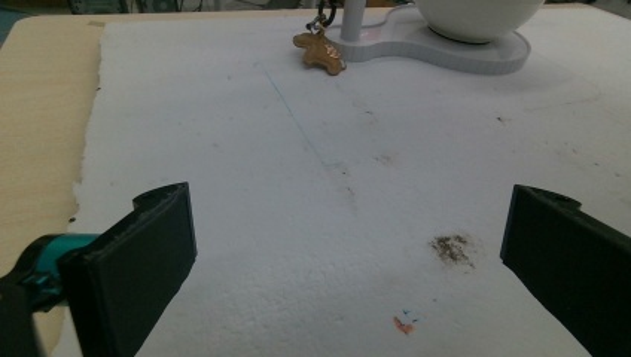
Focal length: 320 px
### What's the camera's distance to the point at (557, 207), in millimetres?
~77 mm

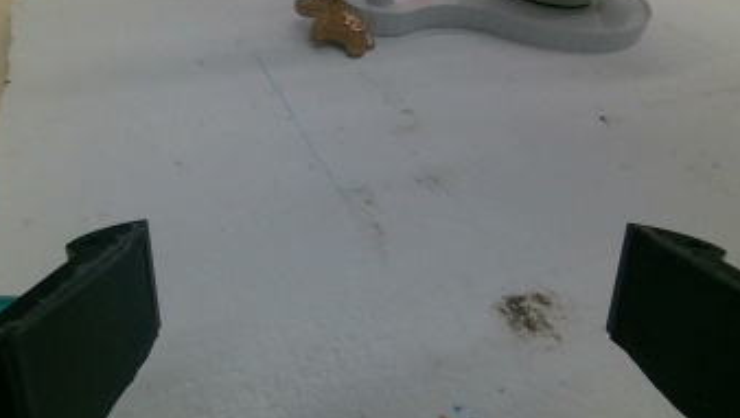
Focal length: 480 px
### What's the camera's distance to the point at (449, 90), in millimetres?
~281 mm

